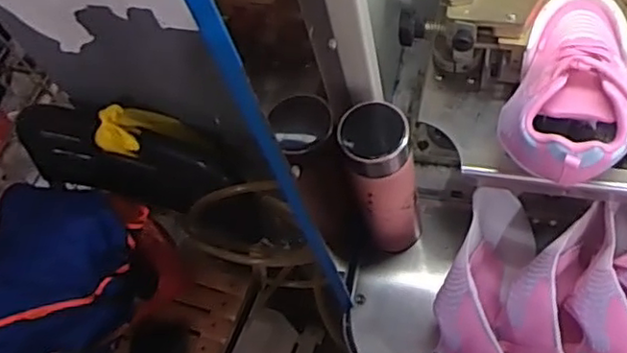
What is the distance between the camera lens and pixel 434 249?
30.58 inches

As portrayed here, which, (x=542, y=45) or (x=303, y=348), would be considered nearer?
(x=542, y=45)

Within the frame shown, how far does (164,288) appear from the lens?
3.195 ft

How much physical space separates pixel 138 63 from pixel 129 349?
416 mm

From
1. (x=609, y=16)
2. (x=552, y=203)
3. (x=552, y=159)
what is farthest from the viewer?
(x=552, y=203)

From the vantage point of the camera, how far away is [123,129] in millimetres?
927

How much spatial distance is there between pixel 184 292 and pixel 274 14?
0.503 meters

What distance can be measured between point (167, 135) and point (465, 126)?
49.6cm

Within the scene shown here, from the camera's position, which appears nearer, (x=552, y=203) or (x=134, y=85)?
(x=552, y=203)

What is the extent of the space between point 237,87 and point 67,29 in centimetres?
60.2

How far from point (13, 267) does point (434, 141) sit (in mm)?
629

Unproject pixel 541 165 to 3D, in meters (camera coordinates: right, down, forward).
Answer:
(0.194, -0.009, 0.519)

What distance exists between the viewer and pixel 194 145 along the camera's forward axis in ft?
3.314

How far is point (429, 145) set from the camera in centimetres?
78.7

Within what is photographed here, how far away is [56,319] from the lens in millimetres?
933

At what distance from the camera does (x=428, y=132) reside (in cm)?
78.7

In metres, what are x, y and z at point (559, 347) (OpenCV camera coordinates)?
(0.233, 0.163, 0.580)

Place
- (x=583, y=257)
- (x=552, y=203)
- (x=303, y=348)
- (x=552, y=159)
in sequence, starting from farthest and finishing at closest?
1. (x=303, y=348)
2. (x=552, y=203)
3. (x=583, y=257)
4. (x=552, y=159)

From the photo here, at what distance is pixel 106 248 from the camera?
0.966m

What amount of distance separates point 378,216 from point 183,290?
1.461 ft

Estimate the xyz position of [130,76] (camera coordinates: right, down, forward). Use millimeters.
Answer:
(-259, -148, 973)

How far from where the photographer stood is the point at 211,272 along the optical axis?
1016mm
